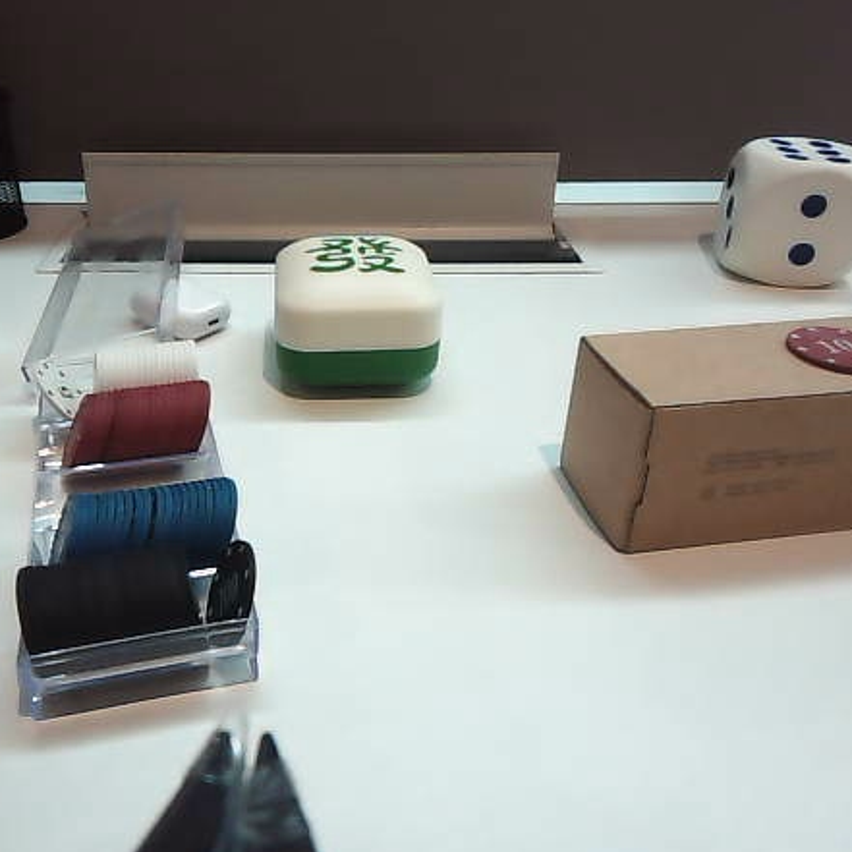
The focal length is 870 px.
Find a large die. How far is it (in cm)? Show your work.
Location: (796, 207)
Edges: (789, 285), (808, 138)
Size in pixels = √((808 - 789)² + (285 - 138)²) = 148 px
Real size ≈ 9.8 cm
Distance = focal length · real size / size in pixels = 870 · 9.8 / 148 = 57.6 cm
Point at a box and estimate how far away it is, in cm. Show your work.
Location: (744, 437)
Edges: (737, 325), (752, 539)
Size in pixels = √((752 - 737)² + (539 - 325)²) = 215 px
Real size ≈ 9.0 cm
Distance = focal length · real size / size in pixels = 870 · 9.0 / 215 = 36.4 cm
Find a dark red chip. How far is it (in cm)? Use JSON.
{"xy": [837, 348], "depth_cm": 35.6}
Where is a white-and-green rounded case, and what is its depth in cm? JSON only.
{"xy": [358, 308], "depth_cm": 43.2}
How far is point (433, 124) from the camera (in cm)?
69.6
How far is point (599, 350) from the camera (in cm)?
36.0
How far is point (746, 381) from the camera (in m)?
0.336
